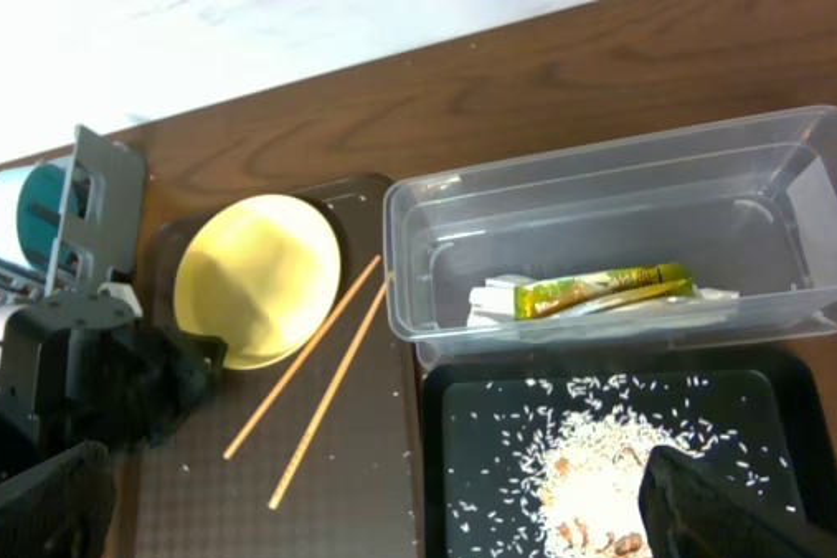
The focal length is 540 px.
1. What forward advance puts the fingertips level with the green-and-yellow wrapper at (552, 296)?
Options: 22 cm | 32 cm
32 cm
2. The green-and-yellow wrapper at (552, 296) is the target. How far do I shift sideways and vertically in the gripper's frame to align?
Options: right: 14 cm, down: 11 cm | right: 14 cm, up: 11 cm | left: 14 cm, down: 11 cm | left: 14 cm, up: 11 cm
right: 14 cm, down: 11 cm
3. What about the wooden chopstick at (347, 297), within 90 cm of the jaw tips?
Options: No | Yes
Yes
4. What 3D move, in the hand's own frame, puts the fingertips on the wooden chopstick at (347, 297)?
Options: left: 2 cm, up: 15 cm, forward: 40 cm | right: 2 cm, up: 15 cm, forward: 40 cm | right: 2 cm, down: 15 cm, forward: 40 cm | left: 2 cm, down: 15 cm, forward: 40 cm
left: 2 cm, down: 15 cm, forward: 40 cm
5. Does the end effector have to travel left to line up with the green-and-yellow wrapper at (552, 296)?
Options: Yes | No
No
